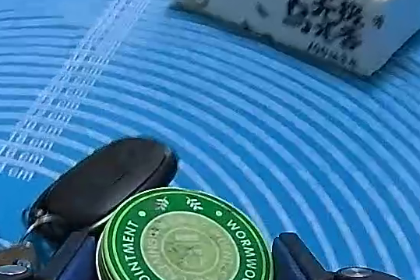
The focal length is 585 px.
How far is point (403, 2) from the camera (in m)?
0.276
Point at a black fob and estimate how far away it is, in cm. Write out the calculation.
Position in the image: (111, 182)
Endpoints: (26, 226), (168, 146)
Size in pixels = √((168 - 26)² + (226 - 146)²) = 163 px
Physical size ≈ 5.7 cm
Depth = focal length · physical size / size in pixels = 585 · 5.7 / 163 = 20.5 cm
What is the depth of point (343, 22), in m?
0.274
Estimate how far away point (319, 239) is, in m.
0.198
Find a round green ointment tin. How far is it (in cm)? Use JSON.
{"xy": [185, 272], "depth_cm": 12.8}
